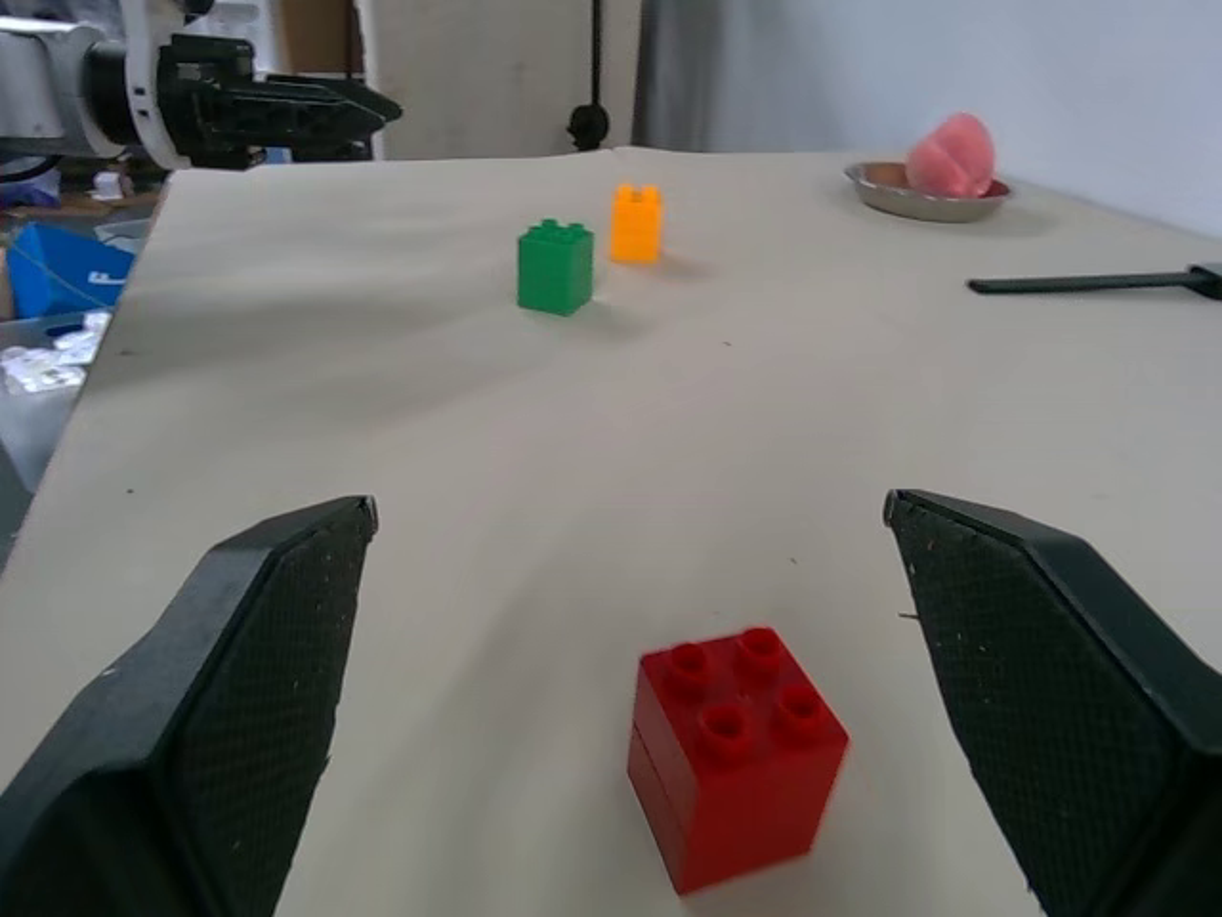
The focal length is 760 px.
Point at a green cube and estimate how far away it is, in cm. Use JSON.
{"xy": [554, 253], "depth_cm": 38.8}
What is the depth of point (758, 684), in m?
0.150
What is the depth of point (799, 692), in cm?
14.6
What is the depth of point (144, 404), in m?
0.311
